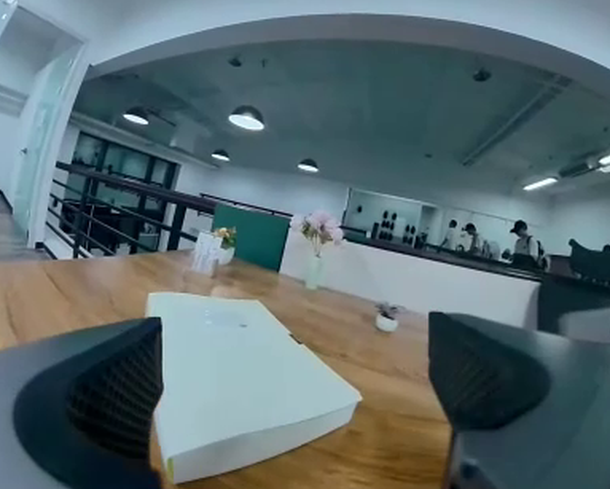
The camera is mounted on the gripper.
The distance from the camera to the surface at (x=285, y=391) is 28 centimeters.
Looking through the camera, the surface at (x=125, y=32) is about 151 centimeters away.
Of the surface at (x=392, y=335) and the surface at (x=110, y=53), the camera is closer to the surface at (x=392, y=335).
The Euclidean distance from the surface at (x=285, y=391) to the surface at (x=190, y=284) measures 50 centimeters.
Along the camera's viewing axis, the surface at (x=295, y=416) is 24 centimeters out.
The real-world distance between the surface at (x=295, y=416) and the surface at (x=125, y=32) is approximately 323 centimeters.
